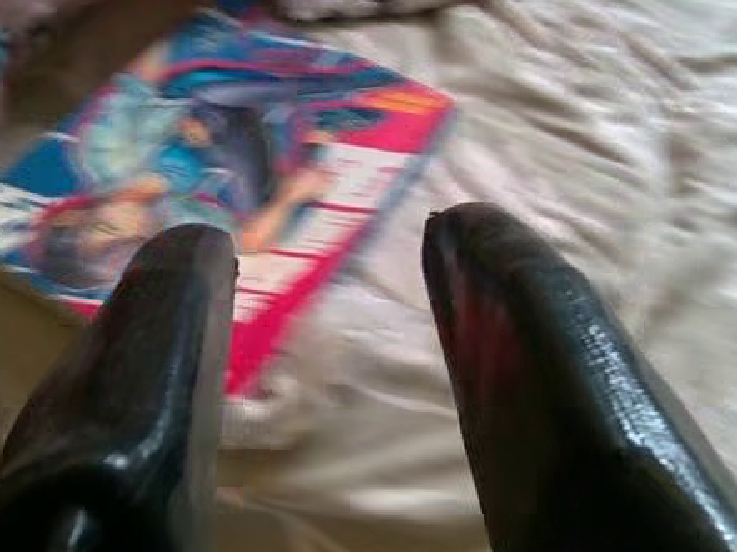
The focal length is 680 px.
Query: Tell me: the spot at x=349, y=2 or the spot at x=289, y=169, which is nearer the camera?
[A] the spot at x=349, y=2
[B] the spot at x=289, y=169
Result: B
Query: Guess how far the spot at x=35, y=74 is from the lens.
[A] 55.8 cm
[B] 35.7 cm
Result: B
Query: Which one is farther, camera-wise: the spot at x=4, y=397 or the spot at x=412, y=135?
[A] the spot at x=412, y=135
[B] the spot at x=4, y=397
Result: A
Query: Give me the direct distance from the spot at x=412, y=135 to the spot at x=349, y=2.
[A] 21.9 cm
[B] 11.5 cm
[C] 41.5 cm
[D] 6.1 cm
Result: B
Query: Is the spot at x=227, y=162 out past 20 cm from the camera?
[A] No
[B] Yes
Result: B
